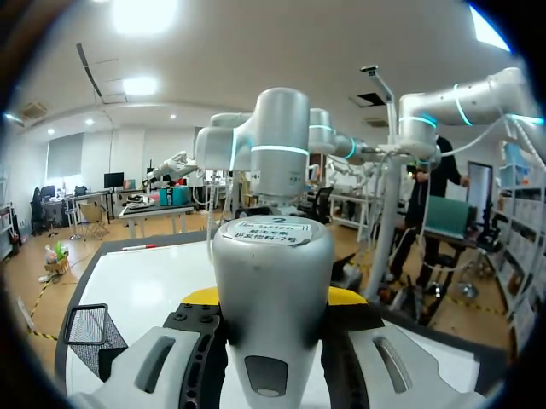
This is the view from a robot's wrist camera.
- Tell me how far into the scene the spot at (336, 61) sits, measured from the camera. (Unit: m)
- 1.682 m.
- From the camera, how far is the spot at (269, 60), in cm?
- 185.3 cm.
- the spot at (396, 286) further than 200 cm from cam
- Nope.
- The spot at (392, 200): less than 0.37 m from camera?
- Nope.
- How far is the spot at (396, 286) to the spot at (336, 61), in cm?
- 262.9 cm.
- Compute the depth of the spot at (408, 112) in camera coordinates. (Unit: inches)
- 13.9 in.
